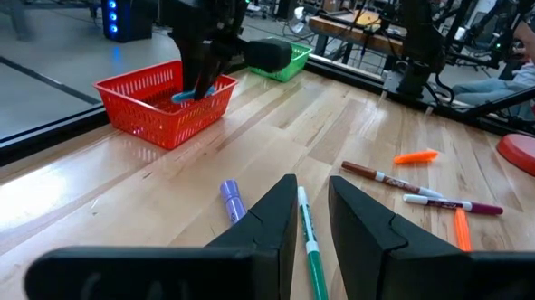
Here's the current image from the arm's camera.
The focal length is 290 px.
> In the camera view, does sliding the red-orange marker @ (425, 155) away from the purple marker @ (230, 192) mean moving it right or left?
right
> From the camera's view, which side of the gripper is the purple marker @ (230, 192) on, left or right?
left
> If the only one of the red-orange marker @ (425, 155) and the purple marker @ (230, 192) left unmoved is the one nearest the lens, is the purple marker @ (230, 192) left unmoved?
yes
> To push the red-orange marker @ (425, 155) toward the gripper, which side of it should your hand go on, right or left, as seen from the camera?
right
